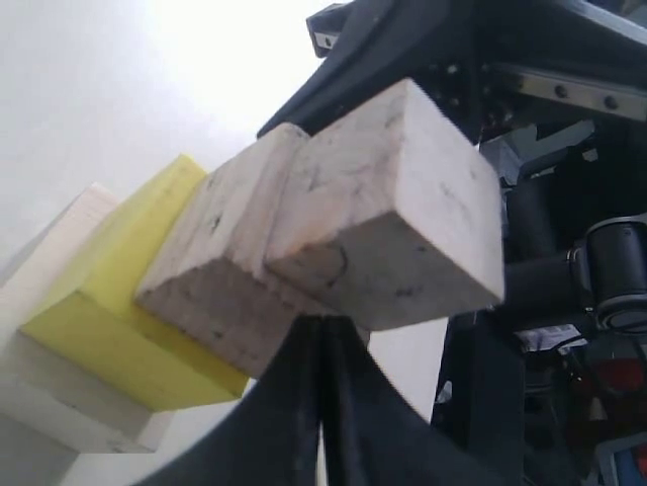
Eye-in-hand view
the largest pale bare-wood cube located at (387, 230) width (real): 5 centimetres.
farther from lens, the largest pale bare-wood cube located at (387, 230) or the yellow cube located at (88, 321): The yellow cube.
